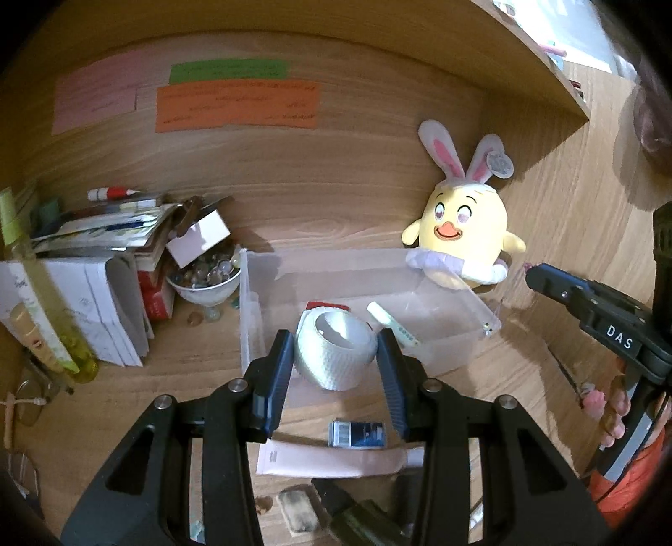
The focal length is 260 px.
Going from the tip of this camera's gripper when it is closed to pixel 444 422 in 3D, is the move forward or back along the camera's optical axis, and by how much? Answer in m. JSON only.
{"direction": "back", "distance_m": 0.074}

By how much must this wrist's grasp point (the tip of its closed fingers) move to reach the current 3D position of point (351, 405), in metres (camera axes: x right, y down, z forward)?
(0.015, 0.093, 0.095)

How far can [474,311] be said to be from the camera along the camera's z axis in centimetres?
27.1

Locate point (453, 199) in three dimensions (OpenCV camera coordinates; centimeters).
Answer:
(17.6, -10.8, 34.6)

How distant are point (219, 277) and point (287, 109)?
8.75 inches

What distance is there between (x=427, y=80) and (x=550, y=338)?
1.502 feet

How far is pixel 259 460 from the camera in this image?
6.15 inches

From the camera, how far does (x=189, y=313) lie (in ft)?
0.944

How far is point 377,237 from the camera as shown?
17.56 inches

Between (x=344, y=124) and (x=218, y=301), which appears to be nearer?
(x=218, y=301)

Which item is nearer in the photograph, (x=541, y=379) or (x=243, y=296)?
(x=243, y=296)

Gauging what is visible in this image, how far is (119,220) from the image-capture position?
18.2 cm

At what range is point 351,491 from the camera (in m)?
0.153

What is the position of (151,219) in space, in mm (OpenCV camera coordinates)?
(-171, -49, 193)

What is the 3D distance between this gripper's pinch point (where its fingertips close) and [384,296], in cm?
25.0

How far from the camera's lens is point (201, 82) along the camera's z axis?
214 millimetres

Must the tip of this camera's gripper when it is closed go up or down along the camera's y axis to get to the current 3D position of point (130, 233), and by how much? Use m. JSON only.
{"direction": "up", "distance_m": 0.070}

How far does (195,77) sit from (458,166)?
1.321 feet

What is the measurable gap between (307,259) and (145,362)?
0.228m

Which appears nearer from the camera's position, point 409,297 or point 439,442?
point 439,442

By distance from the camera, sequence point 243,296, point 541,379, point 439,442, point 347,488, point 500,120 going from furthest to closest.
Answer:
point 500,120 → point 541,379 → point 243,296 → point 347,488 → point 439,442

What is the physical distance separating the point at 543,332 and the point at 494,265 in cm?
15.4

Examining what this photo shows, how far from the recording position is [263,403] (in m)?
0.068

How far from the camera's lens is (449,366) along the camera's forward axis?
257 millimetres

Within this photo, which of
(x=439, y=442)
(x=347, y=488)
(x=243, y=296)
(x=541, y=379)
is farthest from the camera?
(x=541, y=379)

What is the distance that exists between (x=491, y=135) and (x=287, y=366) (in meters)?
0.474

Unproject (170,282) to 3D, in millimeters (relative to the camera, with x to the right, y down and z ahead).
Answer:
(-191, 12, 254)
